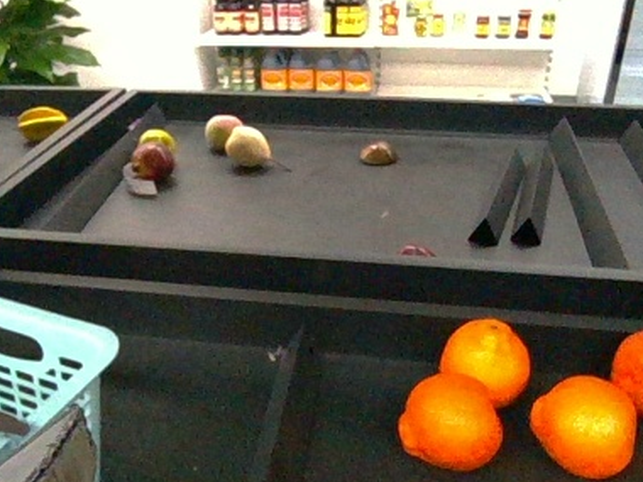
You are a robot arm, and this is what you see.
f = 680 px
When you look at this photo, can you tell me which of the two, pixel x=464, y=386 or pixel x=2, y=205, is positioned farther away from the camera that took it? Use a full sentence.
From the camera's viewpoint, the farther of pixel x=464, y=386 and pixel x=2, y=205 is pixel x=2, y=205.
Check whether the distance from the camera to pixel x=285, y=344 is below 30 cm. Write 1 for yes and 0 for no.
0
camera to pixel x=467, y=328 distance pls
Use a full sentence.
Pixel x=467, y=328 sits 70.7 cm from the camera.
Find the distance between pixel x=474, y=335 and the camera. Use a full sentence.
From the lens, pixel x=474, y=335 is about 69.1 cm away.
Camera-to-pixel x=161, y=445 range? Use a full sentence.
Seen from the camera, pixel x=161, y=445 lies at a depth of 66.8 cm.
